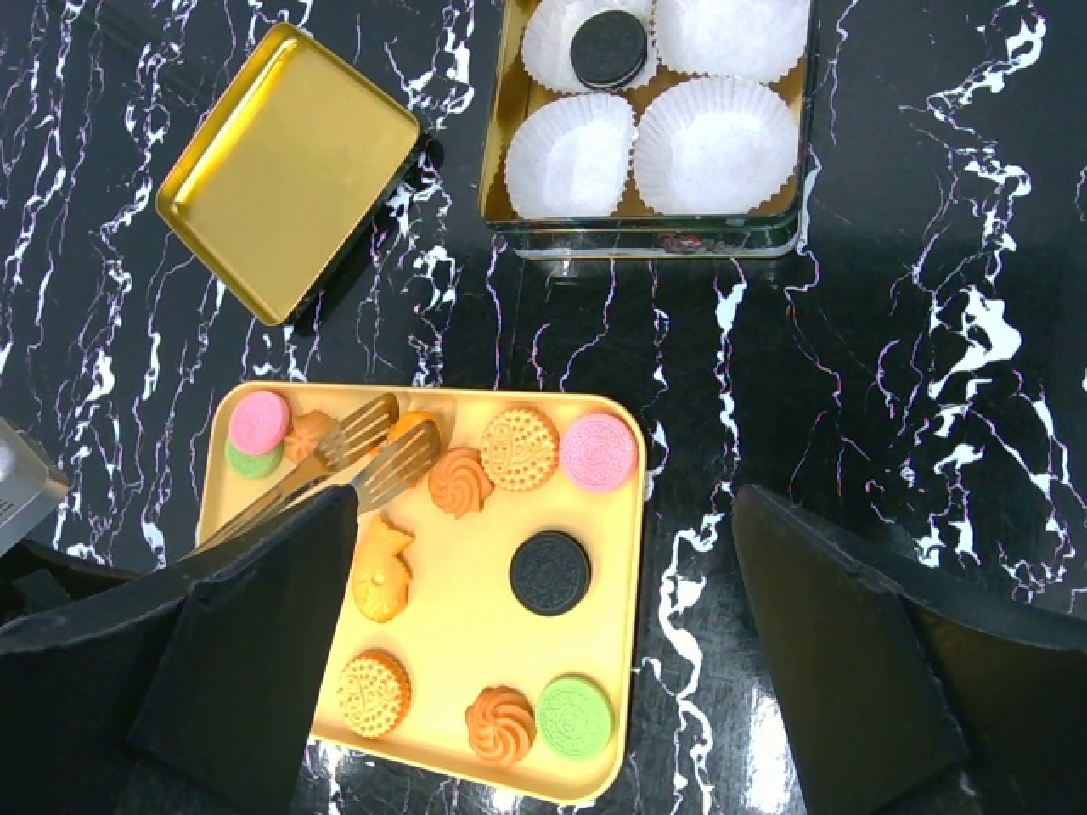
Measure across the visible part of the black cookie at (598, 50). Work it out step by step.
Actual span ≈ 4.7 cm
Edge pixels: (569, 50), (646, 50)
Apparent span = 646 − 569 = 77 px
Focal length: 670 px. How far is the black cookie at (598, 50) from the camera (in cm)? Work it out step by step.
Depth = focal length × actual span ÷ apparent span = 670 × 4.7 ÷ 77 = 40.9 cm
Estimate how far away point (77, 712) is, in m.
0.063
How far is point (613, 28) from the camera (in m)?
0.390
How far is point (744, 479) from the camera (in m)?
0.354
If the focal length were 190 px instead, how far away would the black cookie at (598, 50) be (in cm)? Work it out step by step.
Depth = focal length × actual span ÷ apparent span = 190 × 4.7 ÷ 77 = 11.6 cm
